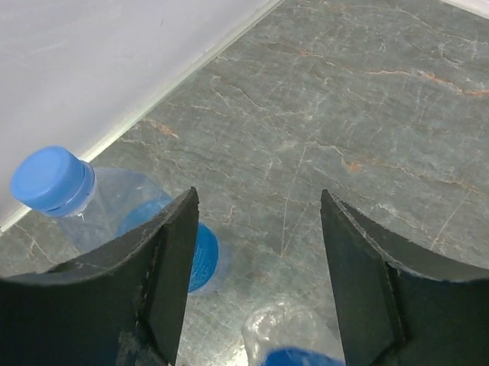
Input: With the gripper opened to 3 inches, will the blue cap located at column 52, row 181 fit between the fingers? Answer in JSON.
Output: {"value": true}
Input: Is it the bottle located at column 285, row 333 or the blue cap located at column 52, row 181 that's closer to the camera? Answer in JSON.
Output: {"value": "blue cap"}
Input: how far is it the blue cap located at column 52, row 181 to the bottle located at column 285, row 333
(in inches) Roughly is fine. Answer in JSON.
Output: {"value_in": 9}
